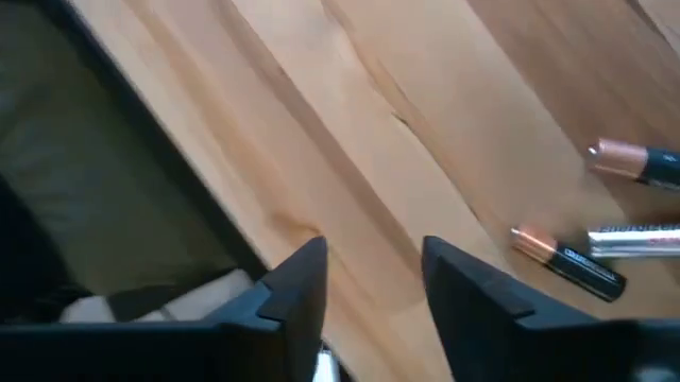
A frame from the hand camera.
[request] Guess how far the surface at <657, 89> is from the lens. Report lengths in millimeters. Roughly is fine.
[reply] It's about 132 millimetres away.
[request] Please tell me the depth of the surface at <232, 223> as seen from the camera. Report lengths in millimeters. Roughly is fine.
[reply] Estimated at 235 millimetres.
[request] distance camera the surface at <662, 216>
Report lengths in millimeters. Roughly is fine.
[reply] I'd estimate 142 millimetres.
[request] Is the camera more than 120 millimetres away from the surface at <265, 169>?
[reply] Yes.
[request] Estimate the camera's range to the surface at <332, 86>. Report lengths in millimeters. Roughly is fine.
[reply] 180 millimetres or so.
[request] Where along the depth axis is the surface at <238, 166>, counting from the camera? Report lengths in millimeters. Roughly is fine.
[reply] Close to 218 millimetres.
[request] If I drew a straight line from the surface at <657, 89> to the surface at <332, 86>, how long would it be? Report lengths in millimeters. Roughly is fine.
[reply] 137 millimetres or so.
